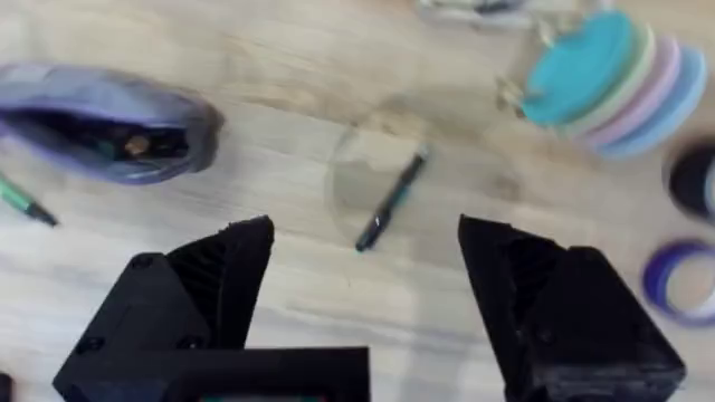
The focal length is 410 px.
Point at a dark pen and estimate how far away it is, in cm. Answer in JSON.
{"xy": [391, 201], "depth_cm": 45.9}
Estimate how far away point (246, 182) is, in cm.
46.1
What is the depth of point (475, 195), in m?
0.46
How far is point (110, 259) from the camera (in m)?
0.47
